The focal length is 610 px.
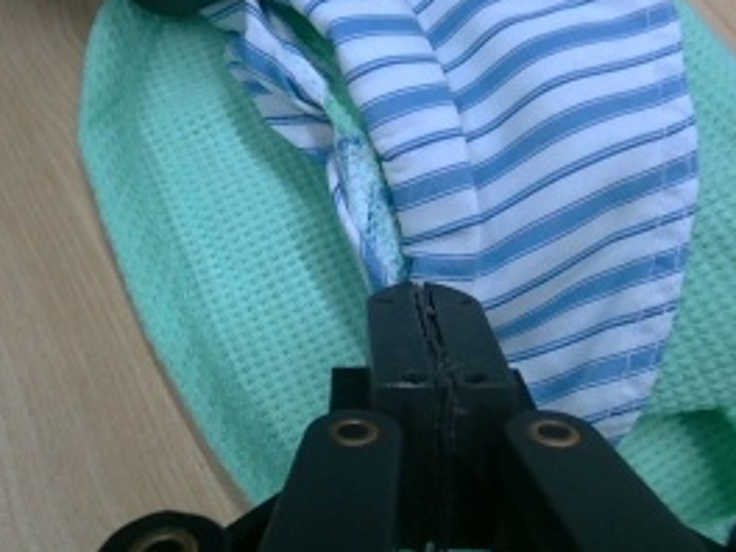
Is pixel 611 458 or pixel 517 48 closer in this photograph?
pixel 611 458

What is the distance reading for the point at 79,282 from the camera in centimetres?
12.6

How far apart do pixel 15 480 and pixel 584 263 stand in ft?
0.36

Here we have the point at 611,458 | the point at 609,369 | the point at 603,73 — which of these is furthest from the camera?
the point at 603,73

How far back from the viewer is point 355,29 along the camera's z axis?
118mm

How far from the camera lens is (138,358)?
12.1 cm

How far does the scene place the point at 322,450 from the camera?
0.06 metres

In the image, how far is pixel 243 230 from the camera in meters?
0.13

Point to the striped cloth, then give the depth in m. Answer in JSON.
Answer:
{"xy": [531, 129], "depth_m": 0.126}

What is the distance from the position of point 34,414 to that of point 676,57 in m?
0.14

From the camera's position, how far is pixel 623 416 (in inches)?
3.89

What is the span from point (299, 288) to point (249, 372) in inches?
0.80

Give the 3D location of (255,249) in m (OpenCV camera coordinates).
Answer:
(-0.024, -0.006, 0.130)

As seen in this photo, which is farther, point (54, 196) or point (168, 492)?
point (54, 196)

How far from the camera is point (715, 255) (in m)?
0.13

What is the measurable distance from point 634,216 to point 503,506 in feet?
0.20

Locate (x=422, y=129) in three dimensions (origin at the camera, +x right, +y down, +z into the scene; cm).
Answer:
(1.0, -2.6, 11.0)

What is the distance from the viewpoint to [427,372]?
0.08 meters

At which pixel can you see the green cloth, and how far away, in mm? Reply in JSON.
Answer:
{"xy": [227, 241], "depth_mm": 130}
